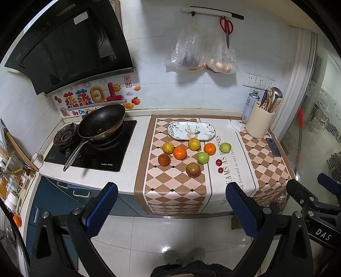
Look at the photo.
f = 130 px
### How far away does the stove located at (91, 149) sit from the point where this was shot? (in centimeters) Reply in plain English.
Depth: 69.1cm.

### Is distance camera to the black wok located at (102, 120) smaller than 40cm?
nope

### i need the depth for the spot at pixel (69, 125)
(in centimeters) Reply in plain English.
The camera is 79.5cm from the spot at pixel (69, 125).

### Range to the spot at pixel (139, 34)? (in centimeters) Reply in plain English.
Roughly 50.0cm.

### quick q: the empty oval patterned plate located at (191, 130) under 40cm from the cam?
nope

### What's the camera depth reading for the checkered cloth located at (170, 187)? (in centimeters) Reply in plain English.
Approximately 53.2cm.

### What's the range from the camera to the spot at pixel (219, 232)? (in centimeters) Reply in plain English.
It's about 97.1cm away.

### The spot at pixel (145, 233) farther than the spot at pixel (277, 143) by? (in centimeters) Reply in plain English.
It's 32.4cm deeper.

